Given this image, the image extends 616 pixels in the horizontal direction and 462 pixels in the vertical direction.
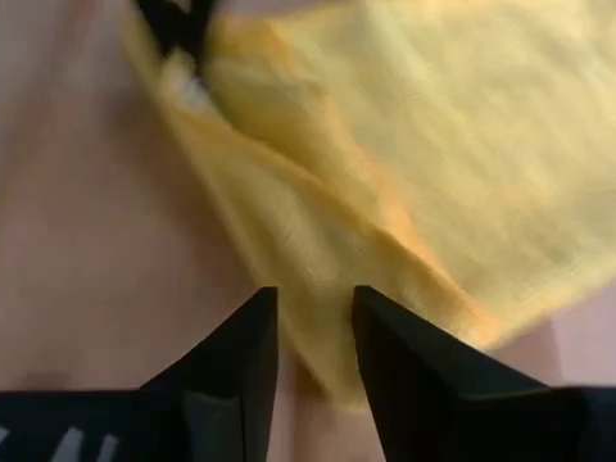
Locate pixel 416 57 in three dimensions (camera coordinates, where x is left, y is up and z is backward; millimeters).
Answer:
(-41, 66, -161)

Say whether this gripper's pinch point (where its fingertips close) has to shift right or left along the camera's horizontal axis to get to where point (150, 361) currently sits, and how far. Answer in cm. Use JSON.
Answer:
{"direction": "left", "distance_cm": 4.5}

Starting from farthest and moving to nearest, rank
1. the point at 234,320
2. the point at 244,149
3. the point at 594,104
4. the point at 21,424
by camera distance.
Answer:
the point at 594,104 > the point at 244,149 > the point at 234,320 > the point at 21,424

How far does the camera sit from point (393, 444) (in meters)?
0.079

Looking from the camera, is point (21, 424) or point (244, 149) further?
point (244, 149)

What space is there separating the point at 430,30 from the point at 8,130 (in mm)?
158

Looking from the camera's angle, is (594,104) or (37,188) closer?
(37,188)

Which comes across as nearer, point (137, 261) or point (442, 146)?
point (137, 261)

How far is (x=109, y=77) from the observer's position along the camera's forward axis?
0.468 ft

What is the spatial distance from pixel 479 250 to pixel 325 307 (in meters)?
0.055

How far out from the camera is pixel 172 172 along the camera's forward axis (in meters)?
0.133

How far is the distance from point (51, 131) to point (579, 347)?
18.7 centimetres

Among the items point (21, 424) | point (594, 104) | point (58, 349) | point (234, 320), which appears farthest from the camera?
point (594, 104)

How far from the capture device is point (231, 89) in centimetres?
13.8

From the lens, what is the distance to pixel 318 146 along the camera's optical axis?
131mm

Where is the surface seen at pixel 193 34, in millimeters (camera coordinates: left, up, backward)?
(39, 66, -136)

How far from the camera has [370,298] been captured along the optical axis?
0.097 meters

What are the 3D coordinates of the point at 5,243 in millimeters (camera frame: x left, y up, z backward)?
(86, -3, -111)

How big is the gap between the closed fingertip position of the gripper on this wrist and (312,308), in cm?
0.8

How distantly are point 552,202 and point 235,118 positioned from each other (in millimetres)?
112

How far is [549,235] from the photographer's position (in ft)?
0.469

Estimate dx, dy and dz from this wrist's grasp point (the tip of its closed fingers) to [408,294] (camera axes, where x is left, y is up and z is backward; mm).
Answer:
(-25, 1, -11)

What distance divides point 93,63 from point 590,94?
0.192 metres

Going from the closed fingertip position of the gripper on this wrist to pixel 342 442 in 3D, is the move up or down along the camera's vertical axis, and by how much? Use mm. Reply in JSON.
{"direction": "down", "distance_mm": 38}

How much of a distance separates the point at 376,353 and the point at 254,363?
1.19 inches

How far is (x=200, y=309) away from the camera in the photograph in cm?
11.7

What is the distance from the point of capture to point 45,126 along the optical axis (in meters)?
0.129
